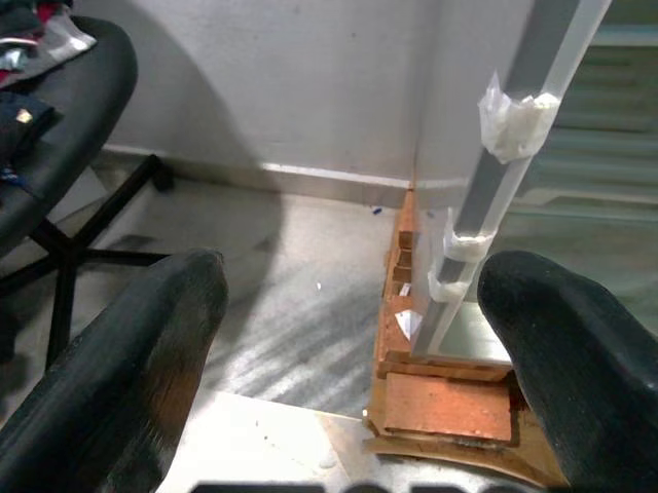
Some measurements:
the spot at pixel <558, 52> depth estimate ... 192 millimeters
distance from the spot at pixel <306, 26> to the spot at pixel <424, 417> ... 667 millimeters
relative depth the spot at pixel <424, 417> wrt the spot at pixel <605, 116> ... 252 millimeters
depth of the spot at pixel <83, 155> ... 544 millimeters
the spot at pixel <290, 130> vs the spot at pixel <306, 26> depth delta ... 185 millimeters
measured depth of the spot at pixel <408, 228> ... 738 millimeters
